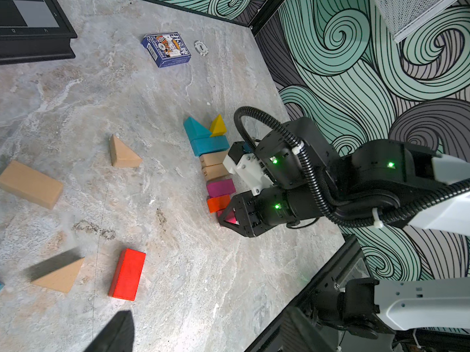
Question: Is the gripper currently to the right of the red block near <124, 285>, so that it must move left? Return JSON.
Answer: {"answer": true}

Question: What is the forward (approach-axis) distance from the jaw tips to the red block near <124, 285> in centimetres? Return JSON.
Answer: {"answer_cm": 14.6}

